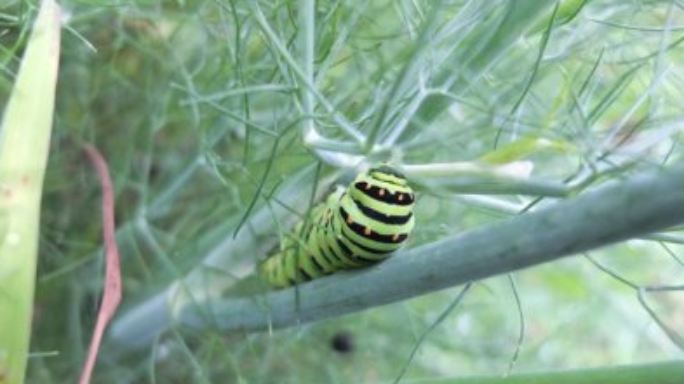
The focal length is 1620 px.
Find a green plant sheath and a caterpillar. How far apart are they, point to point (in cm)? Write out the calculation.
Green plant sheath: at (2, 273), depth ≈ 20.0 cm
Caterpillar: at (347, 230), depth ≈ 21.4 cm
Difference in the image plane ≈ 4.3 cm
Depth difference = 21.4 - 20.0 = 1.4 cm
Total distance = sqrt(difference in the image plane^2 + depth difference^2) = sqrt(4.3^2 + 1.4^2) = 4.5 cm
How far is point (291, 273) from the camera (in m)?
0.237
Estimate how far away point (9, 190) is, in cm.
20.1
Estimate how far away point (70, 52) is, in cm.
27.8
